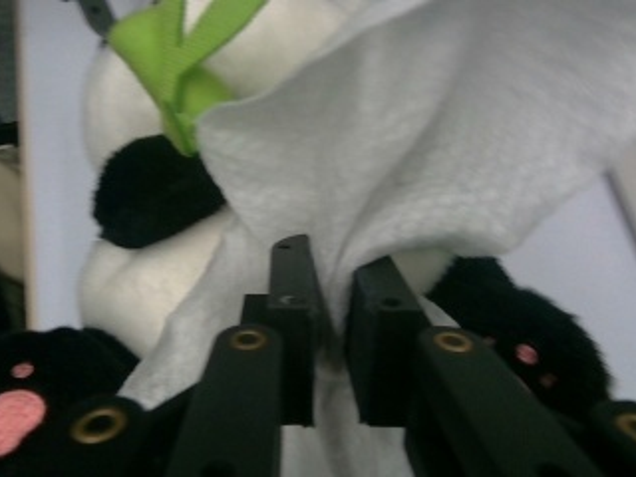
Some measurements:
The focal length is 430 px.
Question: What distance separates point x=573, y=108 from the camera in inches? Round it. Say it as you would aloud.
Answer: four inches

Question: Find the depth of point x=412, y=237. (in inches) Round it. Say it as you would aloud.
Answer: four inches

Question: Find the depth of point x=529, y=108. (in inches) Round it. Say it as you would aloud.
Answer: four inches

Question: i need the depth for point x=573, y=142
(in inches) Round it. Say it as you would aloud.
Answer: four inches

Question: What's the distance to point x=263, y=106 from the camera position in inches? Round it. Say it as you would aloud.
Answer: four inches

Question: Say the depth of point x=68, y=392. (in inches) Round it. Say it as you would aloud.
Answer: three inches

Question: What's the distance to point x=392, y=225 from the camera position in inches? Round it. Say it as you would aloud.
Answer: four inches

